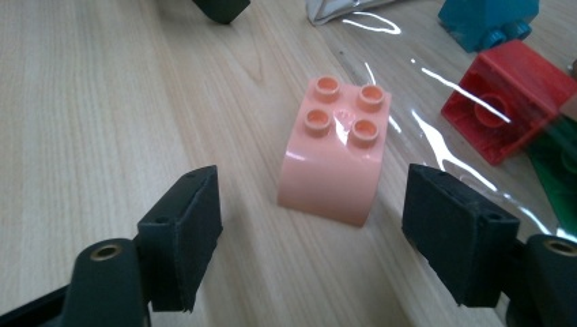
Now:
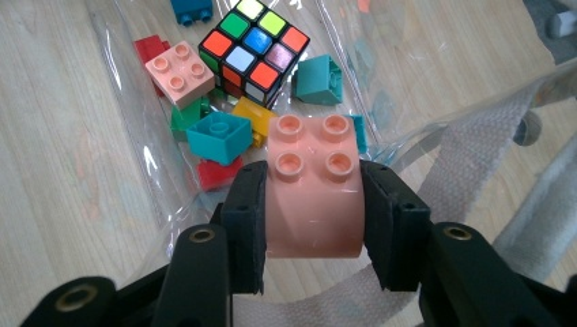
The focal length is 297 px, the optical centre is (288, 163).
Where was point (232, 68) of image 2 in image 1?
out of view
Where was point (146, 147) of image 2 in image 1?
hidden
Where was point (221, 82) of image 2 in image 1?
out of view
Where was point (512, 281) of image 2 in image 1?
on the gripper
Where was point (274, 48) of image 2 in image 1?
out of view
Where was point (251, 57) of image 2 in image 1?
out of view
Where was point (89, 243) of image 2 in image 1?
out of view
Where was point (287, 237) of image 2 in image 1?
moved
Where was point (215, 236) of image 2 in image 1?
on the gripper
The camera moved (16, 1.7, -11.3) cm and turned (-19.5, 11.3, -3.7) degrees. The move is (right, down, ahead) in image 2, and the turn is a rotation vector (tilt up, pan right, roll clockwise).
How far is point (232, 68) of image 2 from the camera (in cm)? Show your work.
Match in image 1: out of view, so can't triangulate
Depth by eye ≈ 19.3 cm
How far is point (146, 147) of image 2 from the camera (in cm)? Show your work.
Match in image 1: hidden, so can't triangulate
Depth by eye ≈ 22.8 cm
